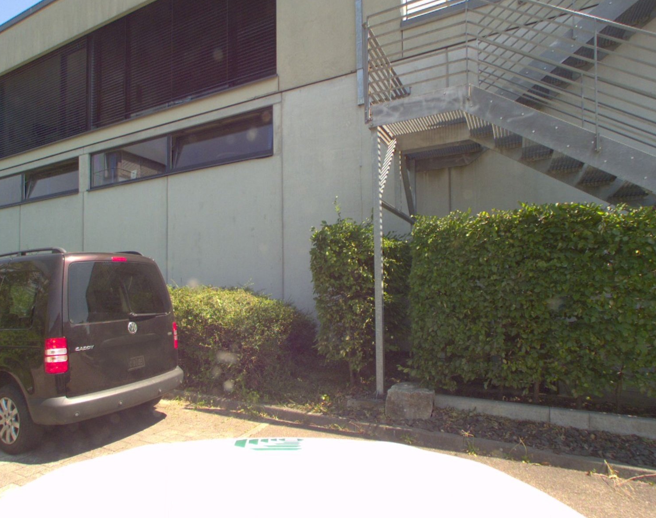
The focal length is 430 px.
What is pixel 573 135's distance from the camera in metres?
4.33

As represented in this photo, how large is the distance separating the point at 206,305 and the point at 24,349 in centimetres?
243

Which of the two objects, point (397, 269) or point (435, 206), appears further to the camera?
point (435, 206)

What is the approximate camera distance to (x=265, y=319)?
574 cm

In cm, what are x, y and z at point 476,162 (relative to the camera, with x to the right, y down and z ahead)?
(211, -139, 680)

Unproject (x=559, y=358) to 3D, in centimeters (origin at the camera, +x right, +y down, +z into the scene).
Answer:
(204, 91, 423)

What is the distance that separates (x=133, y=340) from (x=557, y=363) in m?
4.02

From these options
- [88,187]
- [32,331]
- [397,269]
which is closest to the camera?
[32,331]

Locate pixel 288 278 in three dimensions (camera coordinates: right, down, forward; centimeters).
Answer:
(-78, 37, 786)

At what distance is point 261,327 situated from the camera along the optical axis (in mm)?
5486

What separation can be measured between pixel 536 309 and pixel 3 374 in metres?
5.10

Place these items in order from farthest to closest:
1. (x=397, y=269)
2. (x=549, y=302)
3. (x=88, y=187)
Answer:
(x=88, y=187)
(x=397, y=269)
(x=549, y=302)

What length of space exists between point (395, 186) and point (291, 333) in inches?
96.8

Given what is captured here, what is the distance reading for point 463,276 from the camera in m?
4.52

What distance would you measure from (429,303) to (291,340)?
2334mm

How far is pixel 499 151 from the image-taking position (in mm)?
5516

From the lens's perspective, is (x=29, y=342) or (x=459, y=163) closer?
(x=29, y=342)

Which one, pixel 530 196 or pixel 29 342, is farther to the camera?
pixel 530 196

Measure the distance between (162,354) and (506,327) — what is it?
11.5 feet

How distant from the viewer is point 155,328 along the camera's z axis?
4233 millimetres

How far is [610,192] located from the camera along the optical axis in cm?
493

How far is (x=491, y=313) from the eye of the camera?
4.42 meters

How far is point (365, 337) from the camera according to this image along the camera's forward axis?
5.16m
